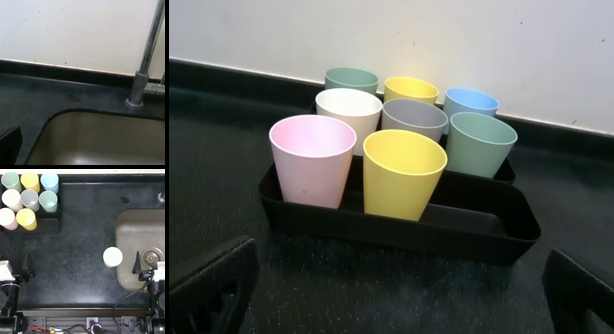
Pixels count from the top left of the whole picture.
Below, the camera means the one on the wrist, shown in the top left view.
In the pointing direction, the distance still to close between the jaws and the chrome faucet @ (150, 54) is 0.292 metres.
The horizontal offset in the image from the tool tip to the chrome faucet @ (150, 54) is 0.133 metres to the right.
